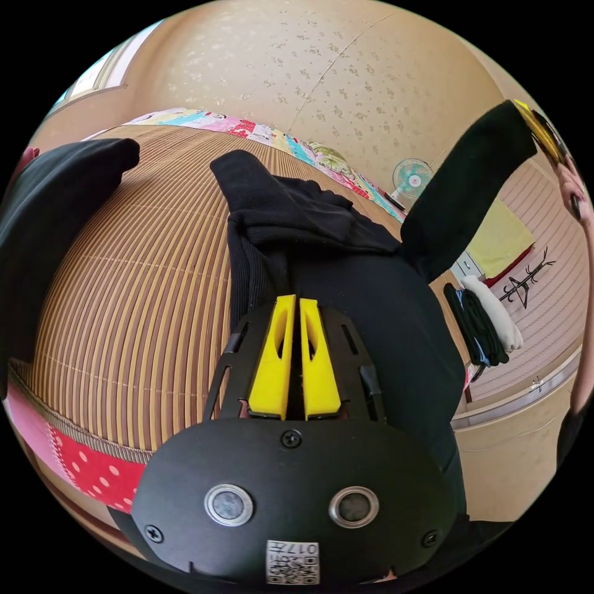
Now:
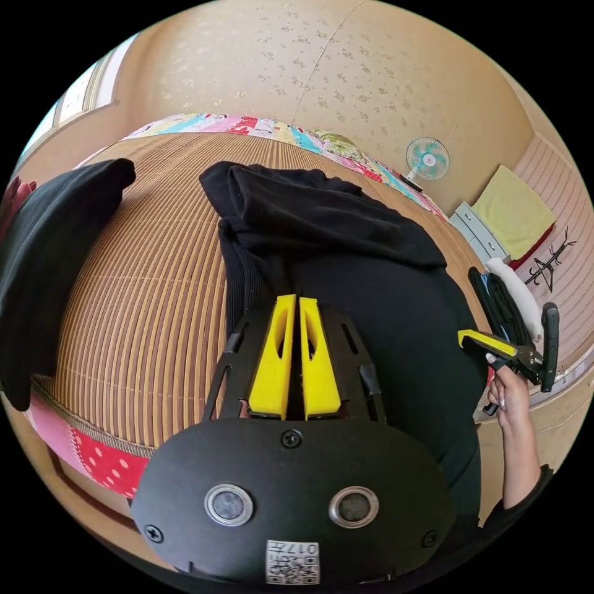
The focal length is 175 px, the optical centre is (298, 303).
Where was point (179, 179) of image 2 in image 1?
[180, 170]
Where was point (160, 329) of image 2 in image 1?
[160, 319]
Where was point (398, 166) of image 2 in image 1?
[383, 185]
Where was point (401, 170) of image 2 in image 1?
[387, 188]
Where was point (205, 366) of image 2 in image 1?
[208, 361]
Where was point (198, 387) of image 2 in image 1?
[201, 383]
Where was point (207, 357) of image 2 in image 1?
[211, 352]
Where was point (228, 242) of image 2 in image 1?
[237, 236]
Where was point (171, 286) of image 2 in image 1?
[172, 275]
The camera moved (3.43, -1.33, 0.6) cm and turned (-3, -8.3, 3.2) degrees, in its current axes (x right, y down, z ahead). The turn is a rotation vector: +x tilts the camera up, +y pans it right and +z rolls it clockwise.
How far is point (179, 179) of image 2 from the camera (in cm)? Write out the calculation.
In image 1: (180, 170)
Lens distortion: too large to triangulate
Depth by eye ≈ 28.0 cm
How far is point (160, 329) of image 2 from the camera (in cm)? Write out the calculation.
In image 1: (160, 319)
Lens distortion: too large to triangulate
Depth by eye ≈ 15.0 cm
